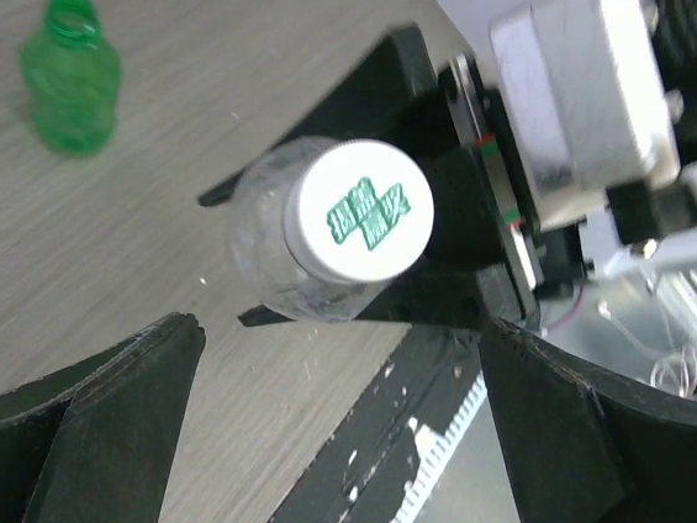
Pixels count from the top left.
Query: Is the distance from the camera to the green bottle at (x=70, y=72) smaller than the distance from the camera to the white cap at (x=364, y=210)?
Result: No
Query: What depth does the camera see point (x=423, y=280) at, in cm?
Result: Around 17 cm
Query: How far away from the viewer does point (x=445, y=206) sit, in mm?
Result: Around 171 mm
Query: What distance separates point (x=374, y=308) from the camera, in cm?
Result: Around 19 cm
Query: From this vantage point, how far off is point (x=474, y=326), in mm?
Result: Around 161 mm
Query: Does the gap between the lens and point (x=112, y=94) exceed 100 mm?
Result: Yes
